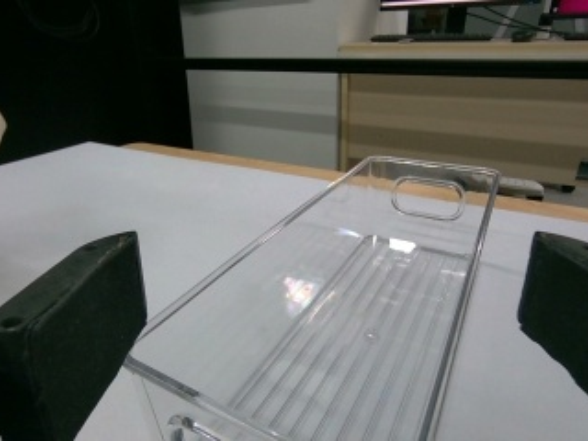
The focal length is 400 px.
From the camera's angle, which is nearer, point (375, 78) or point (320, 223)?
point (320, 223)

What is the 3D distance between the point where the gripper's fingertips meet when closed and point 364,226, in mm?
238

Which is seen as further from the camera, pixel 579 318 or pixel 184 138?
pixel 184 138

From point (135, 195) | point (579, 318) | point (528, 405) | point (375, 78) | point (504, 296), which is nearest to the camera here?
point (579, 318)

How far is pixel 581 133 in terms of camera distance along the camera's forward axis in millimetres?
1202

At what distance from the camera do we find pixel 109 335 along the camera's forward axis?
78mm

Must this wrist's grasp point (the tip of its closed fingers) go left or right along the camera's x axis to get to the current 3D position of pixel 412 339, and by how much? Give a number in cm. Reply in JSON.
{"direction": "right", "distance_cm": 6.0}

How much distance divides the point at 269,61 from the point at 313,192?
943 mm

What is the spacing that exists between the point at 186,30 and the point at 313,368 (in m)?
1.806

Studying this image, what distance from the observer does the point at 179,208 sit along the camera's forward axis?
1.396 ft

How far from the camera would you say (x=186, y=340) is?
0.174m

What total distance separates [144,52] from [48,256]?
4.465 feet

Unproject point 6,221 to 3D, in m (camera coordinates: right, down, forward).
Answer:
(-0.293, 0.001, 0.405)

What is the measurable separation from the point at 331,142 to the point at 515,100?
2.150 ft

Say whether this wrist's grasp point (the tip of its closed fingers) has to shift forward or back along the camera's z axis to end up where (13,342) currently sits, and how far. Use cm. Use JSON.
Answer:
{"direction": "back", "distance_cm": 5.6}

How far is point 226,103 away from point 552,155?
1274 mm

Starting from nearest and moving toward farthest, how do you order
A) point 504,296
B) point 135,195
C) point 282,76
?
1. point 504,296
2. point 135,195
3. point 282,76

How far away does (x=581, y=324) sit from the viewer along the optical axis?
7.6 centimetres

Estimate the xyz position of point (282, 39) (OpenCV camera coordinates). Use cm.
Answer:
(-4.5, -68.8, 151.2)

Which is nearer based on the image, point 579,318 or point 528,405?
point 579,318

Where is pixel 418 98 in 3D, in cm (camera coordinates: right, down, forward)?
(43.7, -43.1, 140.0)

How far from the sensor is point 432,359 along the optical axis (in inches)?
8.57

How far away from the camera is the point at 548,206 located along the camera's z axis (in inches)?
17.72

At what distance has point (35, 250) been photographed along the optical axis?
34.7cm

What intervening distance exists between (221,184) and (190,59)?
1.115 meters

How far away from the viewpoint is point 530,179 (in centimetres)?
132.4

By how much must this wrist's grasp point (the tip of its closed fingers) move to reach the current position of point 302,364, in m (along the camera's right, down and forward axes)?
(-0.004, 0.072, 0.106)
